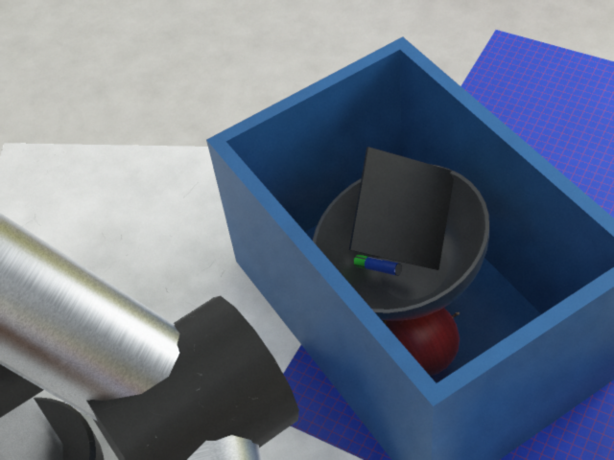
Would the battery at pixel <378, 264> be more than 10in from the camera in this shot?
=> yes
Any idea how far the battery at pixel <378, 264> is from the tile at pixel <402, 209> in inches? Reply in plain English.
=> Roughly 2.2in in a straight line.
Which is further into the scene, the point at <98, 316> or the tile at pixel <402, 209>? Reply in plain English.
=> The tile at pixel <402, 209>, I'd say.
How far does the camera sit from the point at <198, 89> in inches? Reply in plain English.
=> Approximately 89.6in.
